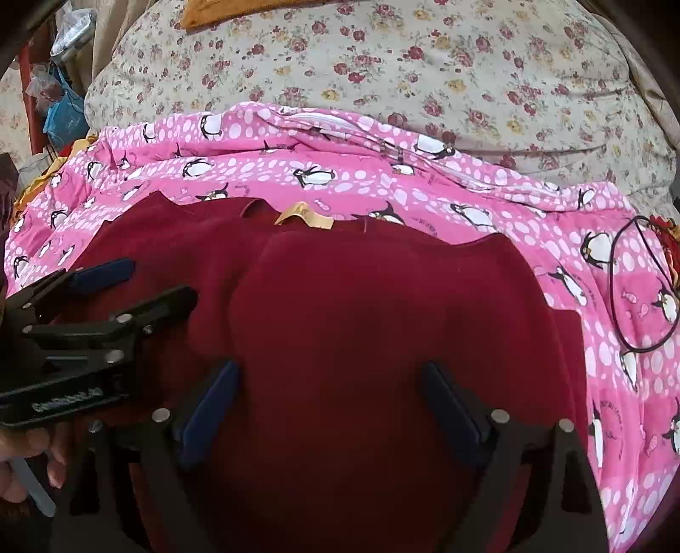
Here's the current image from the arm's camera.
| measured distance the surface at (x=216, y=202) to the surface at (x=132, y=161) | 399 mm |
| the surface at (x=196, y=291)/the surface at (x=312, y=514) farther from lens | the surface at (x=196, y=291) |
| camera range to the surface at (x=132, y=161) | 387 mm |
| farther item, the surface at (x=238, y=421) vs the surface at (x=174, y=149) | the surface at (x=174, y=149) |
| the surface at (x=317, y=143) z-depth | 302 mm |
| measured depth of the surface at (x=216, y=202) | 222 mm |
